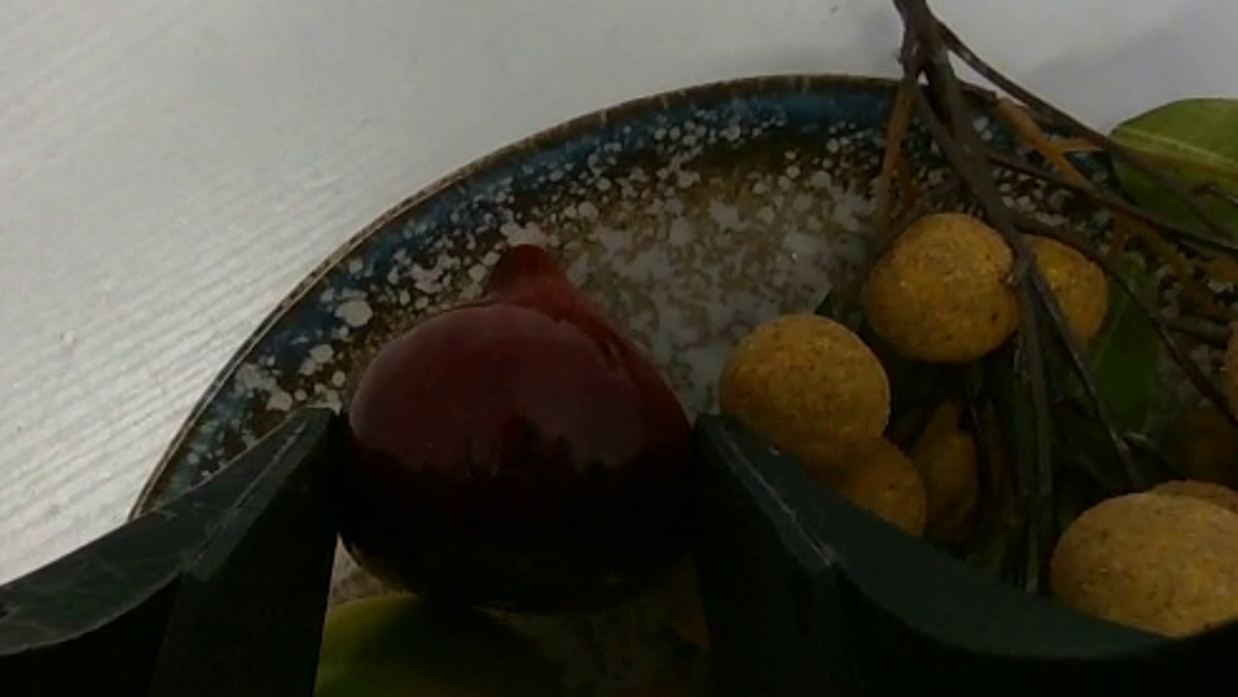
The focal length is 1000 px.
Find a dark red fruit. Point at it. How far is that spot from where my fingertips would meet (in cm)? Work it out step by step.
Where the fingertips would meet: at (514, 434), depth ≈ 14.9 cm
Dark red fruit: at (519, 474), depth ≈ 12.4 cm
Ahead = object depth - fingertip depth = 12.4 - 14.9 = -2.5 cm
Right of the fingertips ≈ 0.1 cm
Down from the fingertips ≈ 0.2 cm
Distance = √(ahead² + right² + down²) = √((-2.5)² + 0.1² + 0.2²) = 2.5 cm
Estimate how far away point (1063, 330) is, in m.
0.14
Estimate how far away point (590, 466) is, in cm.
12.5
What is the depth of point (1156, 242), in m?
0.16
